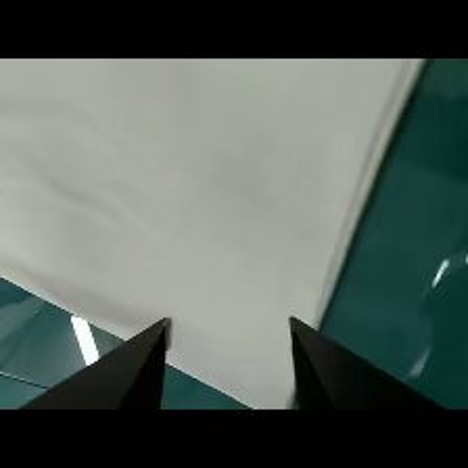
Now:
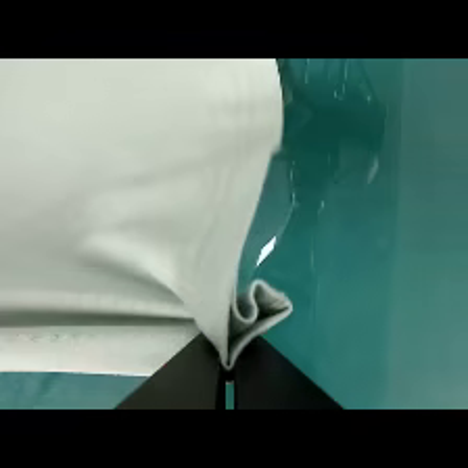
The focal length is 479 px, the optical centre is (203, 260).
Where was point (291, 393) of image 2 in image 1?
on the gripper
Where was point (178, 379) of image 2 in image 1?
on the gripper
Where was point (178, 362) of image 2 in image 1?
on the gripper
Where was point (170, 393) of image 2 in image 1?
on the gripper
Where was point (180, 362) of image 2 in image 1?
on the gripper
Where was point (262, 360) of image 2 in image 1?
on the gripper
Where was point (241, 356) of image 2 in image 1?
on the gripper
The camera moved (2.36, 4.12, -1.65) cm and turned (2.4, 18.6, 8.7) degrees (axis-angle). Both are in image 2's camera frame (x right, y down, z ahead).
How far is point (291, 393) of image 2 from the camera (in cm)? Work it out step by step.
In image 1: it moves with the camera, so can't triangulate
Estimated depth ≈ 11.2 cm
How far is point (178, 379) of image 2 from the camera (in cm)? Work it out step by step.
In image 1: it moves with the camera, so can't triangulate
Estimated depth ≈ 11.7 cm
